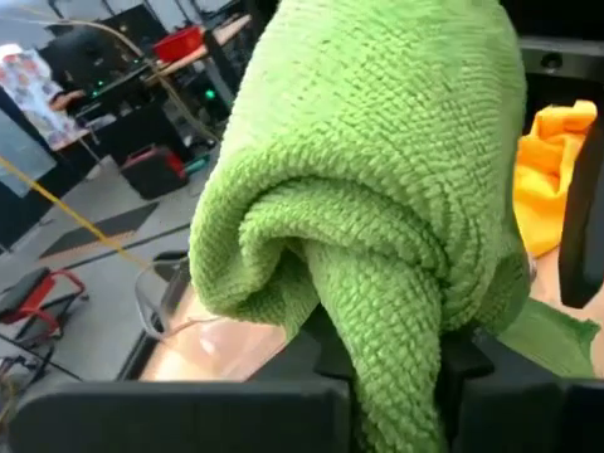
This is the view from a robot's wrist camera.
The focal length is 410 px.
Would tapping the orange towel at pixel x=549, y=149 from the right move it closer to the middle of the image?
yes
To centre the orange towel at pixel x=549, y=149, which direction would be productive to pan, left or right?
right
